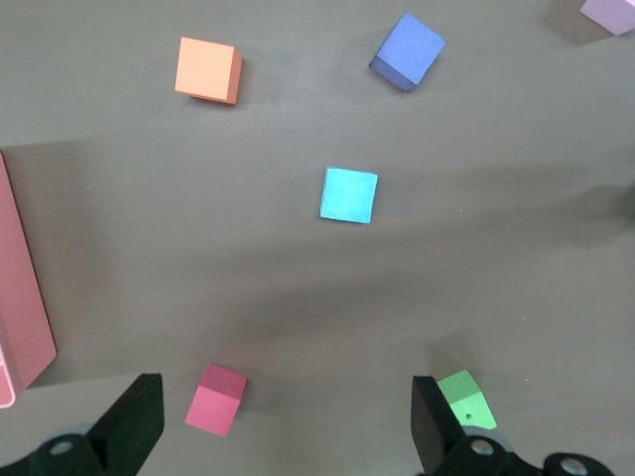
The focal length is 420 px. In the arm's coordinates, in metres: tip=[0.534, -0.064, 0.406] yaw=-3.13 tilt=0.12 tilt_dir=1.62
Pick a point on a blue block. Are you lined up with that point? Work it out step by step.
Blue block: at (413, 46)
Where the gripper would land: (306, 208)
Error right in the picture ~ 0.125 m
Error up in the picture ~ 0.195 m
Picture right, in the arm's axes = (cos(yaw), sin(yaw)) = (cos(-3.13), sin(-3.13)) = (-1.000, -0.012)
Picture up, in the arm's axes = (-sin(yaw), cos(yaw)) = (0.012, -1.000)
Move = error right * picture right + error up * picture up = 0.125 * (-1.000, -0.012) + 0.195 * (0.012, -1.000) = (-0.123, -0.197) m
New position = tip + move = (0.534, -0.064) + (-0.123, -0.197) = (0.411, -0.261) m
Length of the move = sqrt((-0.123)**2 + (-0.197)**2) = 0.232 m
Lined up (within 0.02 m)? 0.232 >= 0.02, so no
